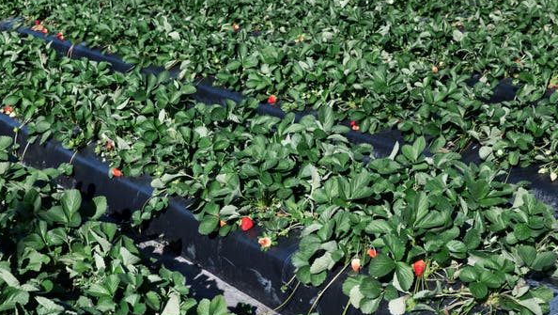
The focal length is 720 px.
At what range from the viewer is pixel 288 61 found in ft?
16.3

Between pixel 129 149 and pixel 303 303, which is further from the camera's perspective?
pixel 129 149

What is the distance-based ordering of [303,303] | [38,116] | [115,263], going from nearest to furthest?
1. [115,263]
2. [303,303]
3. [38,116]

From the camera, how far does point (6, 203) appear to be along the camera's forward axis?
307 cm

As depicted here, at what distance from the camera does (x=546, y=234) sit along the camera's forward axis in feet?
8.87

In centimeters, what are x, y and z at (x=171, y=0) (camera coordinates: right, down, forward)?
(-109, -159, 728)

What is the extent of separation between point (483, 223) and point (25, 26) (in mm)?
6164

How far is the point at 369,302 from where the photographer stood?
8.59 feet

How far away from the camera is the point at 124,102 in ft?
14.1

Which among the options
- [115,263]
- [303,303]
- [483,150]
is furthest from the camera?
[483,150]

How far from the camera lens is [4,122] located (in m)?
5.05

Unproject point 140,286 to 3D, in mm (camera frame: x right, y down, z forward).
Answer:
(-463, 430, 2398)

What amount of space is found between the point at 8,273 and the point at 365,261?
131cm

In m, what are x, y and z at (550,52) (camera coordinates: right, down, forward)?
(1.80, -0.70, 4.71)

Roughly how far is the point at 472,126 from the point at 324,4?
313 cm

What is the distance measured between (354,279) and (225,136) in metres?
1.30

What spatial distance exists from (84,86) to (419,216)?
2.94 meters

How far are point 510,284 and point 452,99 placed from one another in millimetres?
1883

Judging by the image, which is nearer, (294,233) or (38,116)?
(294,233)

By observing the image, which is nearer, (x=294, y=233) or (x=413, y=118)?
(x=294, y=233)

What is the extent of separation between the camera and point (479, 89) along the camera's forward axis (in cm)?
416

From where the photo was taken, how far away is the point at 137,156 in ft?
13.0

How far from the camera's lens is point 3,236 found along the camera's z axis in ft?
9.19
